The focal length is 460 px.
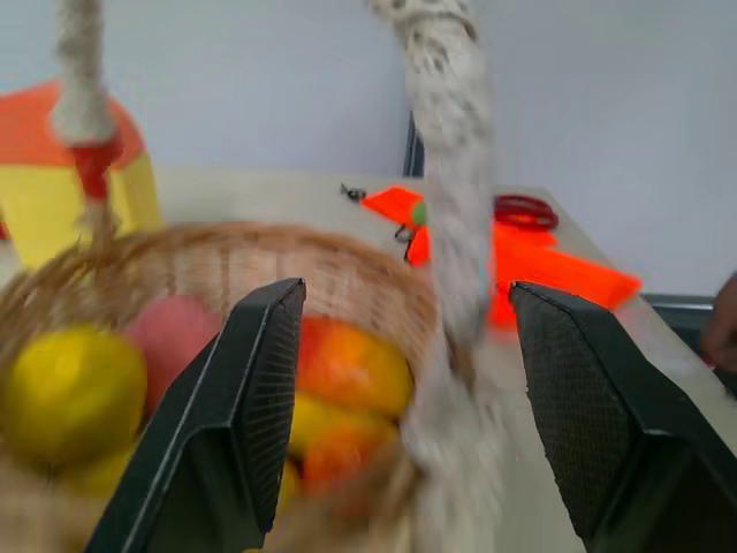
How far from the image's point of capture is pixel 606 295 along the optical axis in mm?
417

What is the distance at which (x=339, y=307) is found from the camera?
0.27 metres

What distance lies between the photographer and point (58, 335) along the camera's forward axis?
20.1 cm

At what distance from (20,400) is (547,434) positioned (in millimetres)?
199

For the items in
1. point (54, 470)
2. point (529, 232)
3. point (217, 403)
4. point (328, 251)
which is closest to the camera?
point (217, 403)

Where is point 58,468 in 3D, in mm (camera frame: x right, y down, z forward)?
(-124, 78, 183)

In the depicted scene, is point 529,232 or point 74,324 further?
point 529,232

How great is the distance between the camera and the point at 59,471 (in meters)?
0.18

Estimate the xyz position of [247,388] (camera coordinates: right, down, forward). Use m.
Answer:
(-0.016, 0.016, 0.063)

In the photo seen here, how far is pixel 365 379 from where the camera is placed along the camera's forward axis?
22.6cm

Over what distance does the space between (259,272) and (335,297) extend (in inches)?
2.06

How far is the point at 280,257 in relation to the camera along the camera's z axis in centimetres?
28.3

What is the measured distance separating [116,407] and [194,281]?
0.334 ft

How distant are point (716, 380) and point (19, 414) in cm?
43.4

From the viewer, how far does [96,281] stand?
254 mm

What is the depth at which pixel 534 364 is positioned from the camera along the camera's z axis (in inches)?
3.53

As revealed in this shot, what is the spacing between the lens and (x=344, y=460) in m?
0.19

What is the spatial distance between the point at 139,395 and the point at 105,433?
0.072 ft

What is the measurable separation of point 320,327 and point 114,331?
0.12 m

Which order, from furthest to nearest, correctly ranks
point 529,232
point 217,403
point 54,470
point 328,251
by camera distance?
point 529,232 > point 328,251 > point 54,470 > point 217,403

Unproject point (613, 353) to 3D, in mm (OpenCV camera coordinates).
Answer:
(37, 11, 67)

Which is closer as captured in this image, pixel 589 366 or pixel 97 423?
pixel 589 366

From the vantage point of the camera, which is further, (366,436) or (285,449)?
(366,436)
